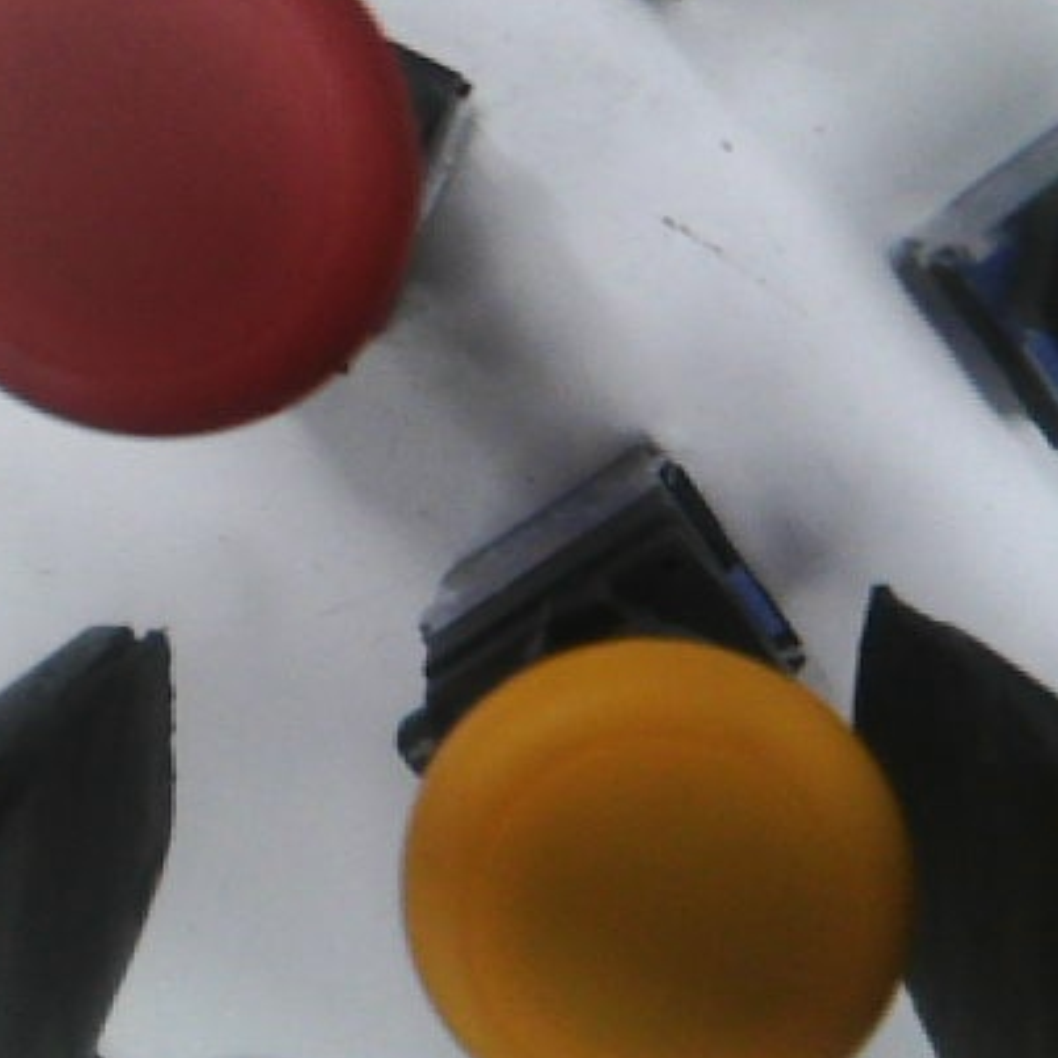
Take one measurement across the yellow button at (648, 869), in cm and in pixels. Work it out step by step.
Physical size: about 3.7 cm
Opposite edges: (406, 869), (909, 869)
Size in pixels = 909 - 406 = 503 px
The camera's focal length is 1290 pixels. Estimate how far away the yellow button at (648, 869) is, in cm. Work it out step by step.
Depth = focal length * physical size / size in pixels = 1290 * 3.7 / 503 = 9.5 cm
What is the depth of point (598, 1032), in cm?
9.6
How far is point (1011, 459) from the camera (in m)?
0.17
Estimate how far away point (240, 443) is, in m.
0.17
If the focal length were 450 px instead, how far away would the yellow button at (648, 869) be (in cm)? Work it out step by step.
Depth = focal length * physical size / size in pixels = 450 * 3.7 / 503 = 3.3 cm
